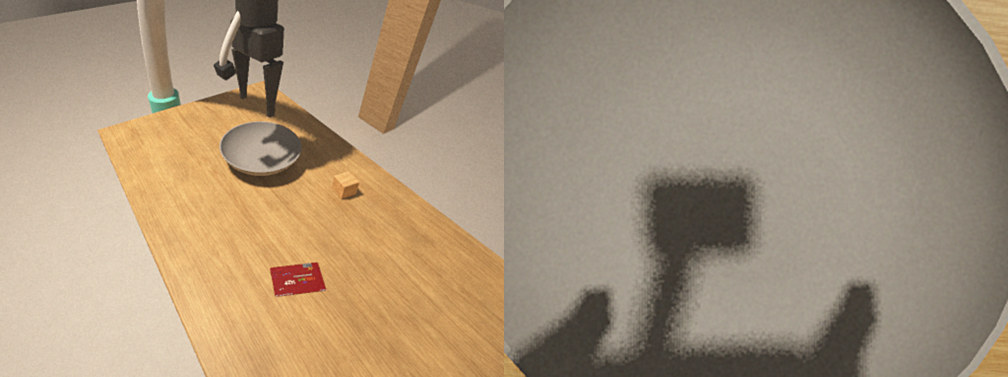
Q: Verify: the surface at [656, 255] has smaller depth from the camera than the surface at [986, 276].
A: No.
Q: Compute the depth of the bowl located at [738, 182] in camera coordinates. I need it in inches.
A: 8.7 in.
Q: From where this photo was taken, how far away is the surface at [643, 364]? I need it in inches.
A: 8.8 in.
Q: Tell me the distance between the camera and the surface at [708, 175]. I need it in inches.
A: 8.7 in.
Q: How far is the surface at [922, 128] from where the picture was taken? I need it in inches.
A: 7.7 in.
